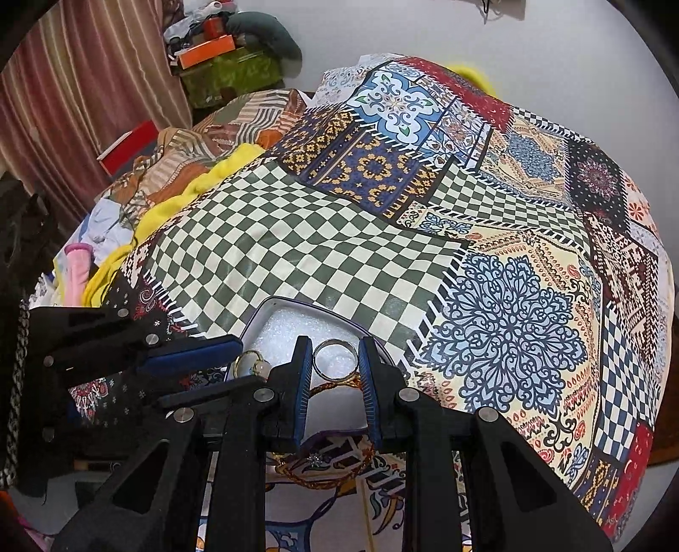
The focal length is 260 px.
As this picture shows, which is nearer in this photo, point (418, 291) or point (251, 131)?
point (418, 291)

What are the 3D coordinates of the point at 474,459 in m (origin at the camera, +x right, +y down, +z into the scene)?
(0.042, 0.052, 0.055)

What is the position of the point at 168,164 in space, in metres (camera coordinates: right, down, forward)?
(-0.466, -0.332, 0.592)

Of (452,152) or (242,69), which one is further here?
(242,69)

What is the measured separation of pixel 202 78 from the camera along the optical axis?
95.9 cm

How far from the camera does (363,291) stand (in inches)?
7.28

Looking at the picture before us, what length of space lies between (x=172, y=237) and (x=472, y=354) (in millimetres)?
284

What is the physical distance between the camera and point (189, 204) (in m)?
0.293

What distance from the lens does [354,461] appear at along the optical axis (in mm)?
128

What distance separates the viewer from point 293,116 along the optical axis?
27.51 inches

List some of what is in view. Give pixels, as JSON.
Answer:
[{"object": "plain silver band", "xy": [335, 360]}]

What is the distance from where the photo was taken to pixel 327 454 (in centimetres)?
13.5

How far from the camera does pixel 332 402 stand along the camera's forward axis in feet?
0.417

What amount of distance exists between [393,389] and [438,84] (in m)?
0.481

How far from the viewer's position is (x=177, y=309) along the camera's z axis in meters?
0.195

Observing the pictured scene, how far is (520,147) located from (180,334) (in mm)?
566

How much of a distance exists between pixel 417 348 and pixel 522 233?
0.521 feet

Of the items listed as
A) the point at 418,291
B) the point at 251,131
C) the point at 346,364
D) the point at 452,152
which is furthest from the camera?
the point at 251,131
